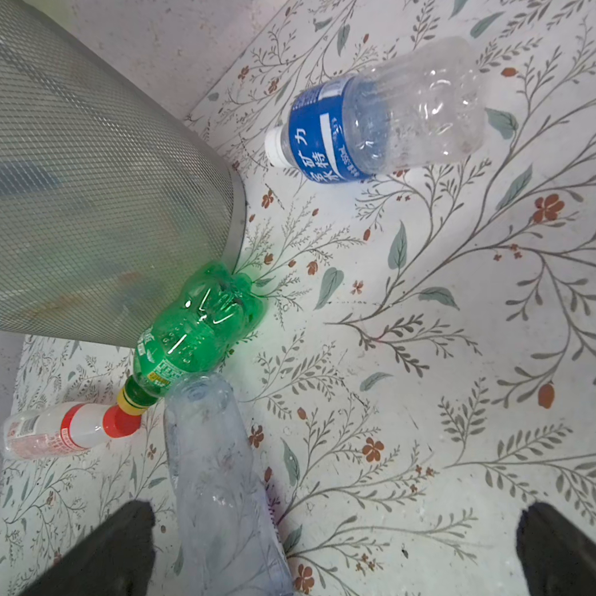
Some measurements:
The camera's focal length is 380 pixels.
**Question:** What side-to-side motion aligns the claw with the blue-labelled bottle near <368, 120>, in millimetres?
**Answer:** 16 millimetres right

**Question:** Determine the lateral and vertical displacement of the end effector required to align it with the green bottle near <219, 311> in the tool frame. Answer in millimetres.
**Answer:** 95 millimetres left / 48 millimetres down

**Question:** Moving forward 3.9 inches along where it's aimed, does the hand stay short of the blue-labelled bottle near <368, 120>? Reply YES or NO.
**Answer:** YES

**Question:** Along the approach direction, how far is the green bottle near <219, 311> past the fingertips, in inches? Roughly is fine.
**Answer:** Roughly 8 inches

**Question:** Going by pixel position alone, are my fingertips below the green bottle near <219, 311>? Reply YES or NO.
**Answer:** YES

